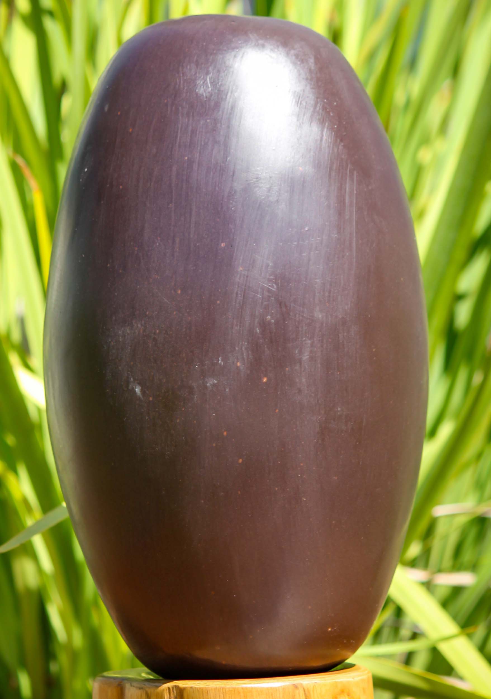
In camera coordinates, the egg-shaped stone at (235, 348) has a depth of 18 in.
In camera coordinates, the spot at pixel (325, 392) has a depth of 18 in.
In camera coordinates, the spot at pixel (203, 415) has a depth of 18 in.
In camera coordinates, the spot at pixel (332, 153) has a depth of 19 in.
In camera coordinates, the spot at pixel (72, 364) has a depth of 19 in.
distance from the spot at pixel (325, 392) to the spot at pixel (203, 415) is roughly 2 in
